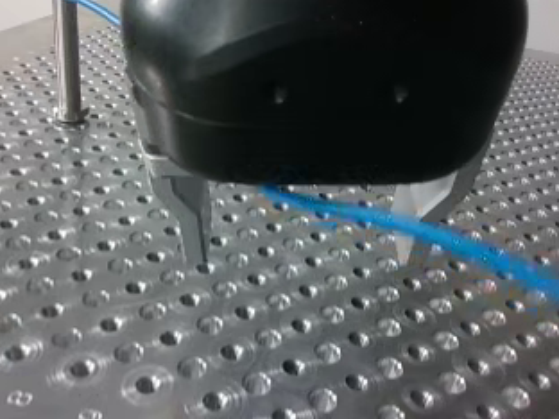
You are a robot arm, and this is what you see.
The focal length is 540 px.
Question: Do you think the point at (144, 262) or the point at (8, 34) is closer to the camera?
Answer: The point at (144, 262).

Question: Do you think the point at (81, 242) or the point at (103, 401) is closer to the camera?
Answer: The point at (103, 401).

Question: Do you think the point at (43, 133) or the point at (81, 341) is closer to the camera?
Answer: The point at (81, 341).

